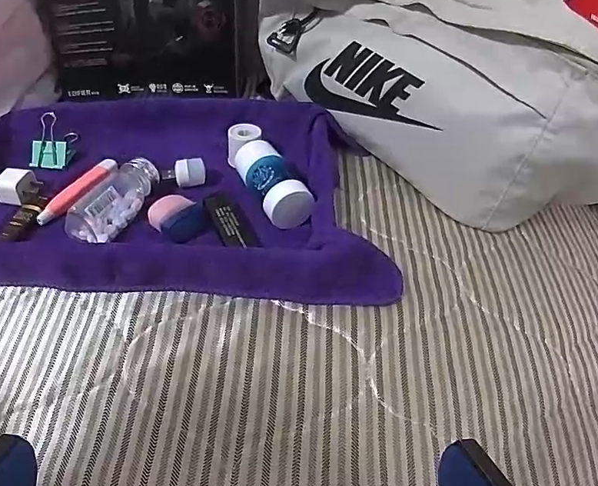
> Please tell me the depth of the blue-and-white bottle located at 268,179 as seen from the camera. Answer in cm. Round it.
It's roughly 35 cm from the lens.
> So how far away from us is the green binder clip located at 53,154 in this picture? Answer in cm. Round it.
Close to 39 cm.
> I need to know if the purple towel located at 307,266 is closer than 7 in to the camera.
No.
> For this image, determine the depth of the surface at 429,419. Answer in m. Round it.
Somewhere near 0.26 m.
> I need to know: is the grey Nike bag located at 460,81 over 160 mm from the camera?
Yes.
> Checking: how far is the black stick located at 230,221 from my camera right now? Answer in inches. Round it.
Somewhere near 13 in.
